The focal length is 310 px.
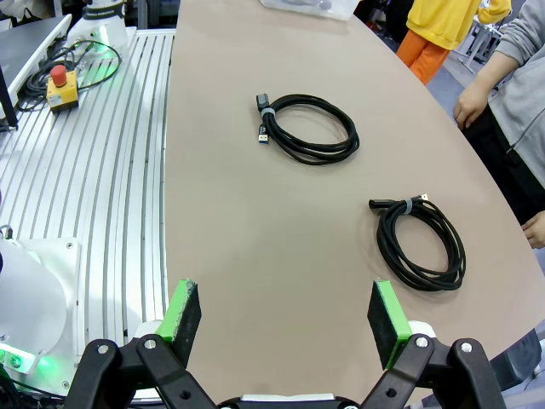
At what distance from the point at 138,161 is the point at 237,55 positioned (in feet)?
0.924

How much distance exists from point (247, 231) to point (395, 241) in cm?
17.4

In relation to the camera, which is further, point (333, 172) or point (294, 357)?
point (333, 172)

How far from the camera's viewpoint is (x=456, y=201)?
1.451ft

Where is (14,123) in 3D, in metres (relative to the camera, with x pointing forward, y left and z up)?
(0.460, 0.547, 0.185)

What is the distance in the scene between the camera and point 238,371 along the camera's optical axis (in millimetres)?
248

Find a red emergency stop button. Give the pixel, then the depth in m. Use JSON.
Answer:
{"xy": [58, 78], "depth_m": 0.520}

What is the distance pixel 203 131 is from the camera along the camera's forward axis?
409 millimetres

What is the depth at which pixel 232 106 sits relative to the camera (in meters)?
0.455

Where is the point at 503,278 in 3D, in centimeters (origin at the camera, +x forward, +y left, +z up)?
(37.3, -35.1, -10.1)

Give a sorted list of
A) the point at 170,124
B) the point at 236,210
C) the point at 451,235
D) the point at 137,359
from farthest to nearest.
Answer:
the point at 170,124 → the point at 451,235 → the point at 236,210 → the point at 137,359

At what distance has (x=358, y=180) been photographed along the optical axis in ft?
1.362

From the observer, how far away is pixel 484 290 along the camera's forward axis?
0.353m

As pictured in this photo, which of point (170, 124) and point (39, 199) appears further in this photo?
point (39, 199)

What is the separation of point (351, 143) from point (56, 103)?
2.102 feet

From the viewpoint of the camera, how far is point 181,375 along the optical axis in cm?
7.8

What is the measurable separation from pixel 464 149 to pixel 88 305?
0.731 meters

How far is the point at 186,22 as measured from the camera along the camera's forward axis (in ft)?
2.044
